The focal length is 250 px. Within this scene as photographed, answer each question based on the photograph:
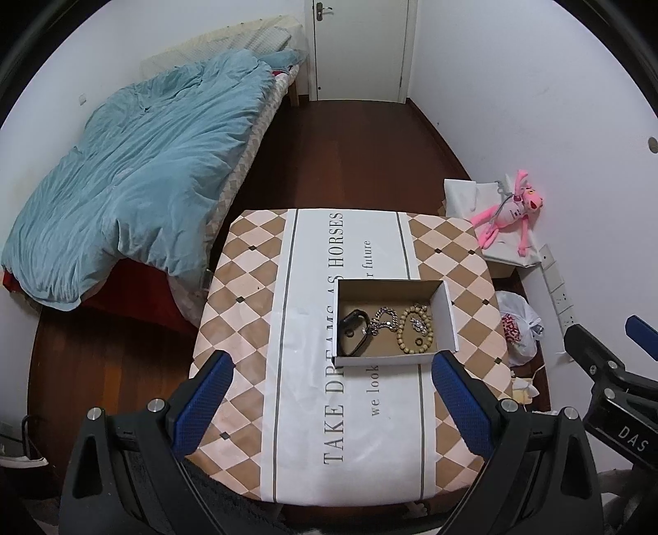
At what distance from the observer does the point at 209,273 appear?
526 mm

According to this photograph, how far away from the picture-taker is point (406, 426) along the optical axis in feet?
1.08

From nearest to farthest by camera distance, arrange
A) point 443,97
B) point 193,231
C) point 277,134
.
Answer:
1. point 193,231
2. point 443,97
3. point 277,134

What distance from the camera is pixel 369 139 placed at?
1547 mm

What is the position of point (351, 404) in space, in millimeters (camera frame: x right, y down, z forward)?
(30, 189, 351)

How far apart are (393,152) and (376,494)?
5.562ft

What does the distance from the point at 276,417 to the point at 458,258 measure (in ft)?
1.51

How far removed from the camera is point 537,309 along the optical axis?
753mm

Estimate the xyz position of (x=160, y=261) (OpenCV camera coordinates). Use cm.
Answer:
(-33.5, -3.7, 41.4)

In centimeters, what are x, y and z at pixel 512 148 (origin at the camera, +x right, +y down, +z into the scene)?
(79.6, -57.7, 78.5)

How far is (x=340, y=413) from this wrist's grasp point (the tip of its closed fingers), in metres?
0.27

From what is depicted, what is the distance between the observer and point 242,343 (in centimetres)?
39.8

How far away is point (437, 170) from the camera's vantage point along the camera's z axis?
138.9cm

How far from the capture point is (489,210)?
0.86m

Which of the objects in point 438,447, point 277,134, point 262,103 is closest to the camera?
point 438,447

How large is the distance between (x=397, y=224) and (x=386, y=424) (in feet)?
1.31

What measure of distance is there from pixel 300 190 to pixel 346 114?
3.632ft

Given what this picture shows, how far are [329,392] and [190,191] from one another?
46.6 centimetres

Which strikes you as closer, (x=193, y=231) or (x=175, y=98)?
(x=193, y=231)

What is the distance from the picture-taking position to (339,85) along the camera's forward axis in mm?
1839

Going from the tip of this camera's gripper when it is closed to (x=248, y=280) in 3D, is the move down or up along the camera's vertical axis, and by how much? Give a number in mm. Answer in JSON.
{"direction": "up", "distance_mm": 34}

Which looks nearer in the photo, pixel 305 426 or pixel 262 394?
pixel 305 426

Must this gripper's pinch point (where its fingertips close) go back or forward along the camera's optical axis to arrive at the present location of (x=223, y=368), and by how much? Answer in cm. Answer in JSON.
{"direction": "back", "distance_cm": 3.0}

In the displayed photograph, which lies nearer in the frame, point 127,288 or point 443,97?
point 127,288

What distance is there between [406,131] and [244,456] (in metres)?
2.10

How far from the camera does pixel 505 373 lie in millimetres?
357

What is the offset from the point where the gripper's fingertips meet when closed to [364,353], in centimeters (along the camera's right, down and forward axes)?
(5.4, 8.3, 26.1)
